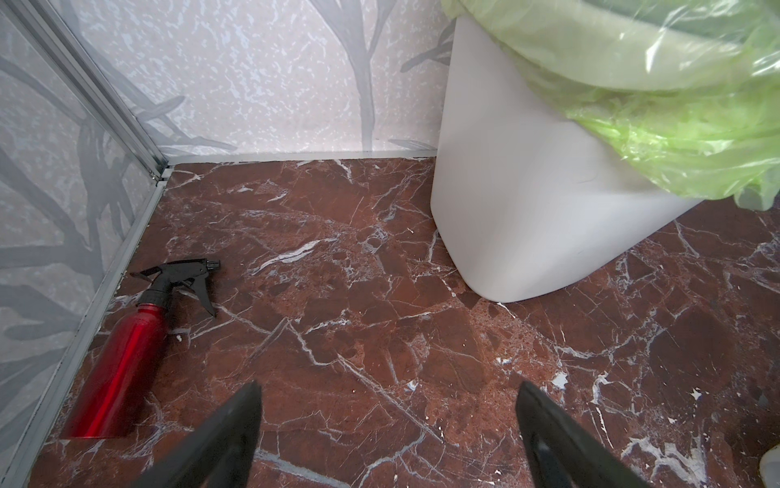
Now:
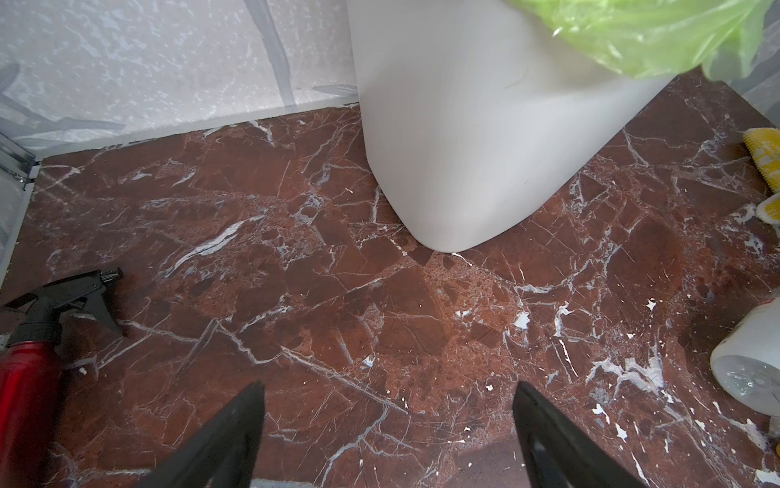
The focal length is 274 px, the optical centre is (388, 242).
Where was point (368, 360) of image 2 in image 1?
[411, 384]
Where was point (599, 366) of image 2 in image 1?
[636, 443]
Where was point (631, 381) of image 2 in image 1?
[671, 468]
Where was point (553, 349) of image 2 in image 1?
[589, 415]
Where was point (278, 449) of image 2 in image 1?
[324, 445]
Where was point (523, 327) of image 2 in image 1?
[560, 387]
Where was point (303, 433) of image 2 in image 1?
[347, 437]
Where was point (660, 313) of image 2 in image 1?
[706, 405]
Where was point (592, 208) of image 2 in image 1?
[638, 287]
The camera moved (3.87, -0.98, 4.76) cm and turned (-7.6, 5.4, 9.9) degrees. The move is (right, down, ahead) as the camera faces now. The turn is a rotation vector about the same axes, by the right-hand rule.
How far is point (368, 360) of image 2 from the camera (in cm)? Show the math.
In image 1: (411, 384)
Lens distortion: small, but non-square pixels can throw off triangulation
Depth ≈ 28.1 cm
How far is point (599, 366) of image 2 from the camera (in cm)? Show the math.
In image 1: (636, 443)
Lens distortion: small, but non-square pixels can throw off triangulation
Depth ≈ 28.6 cm
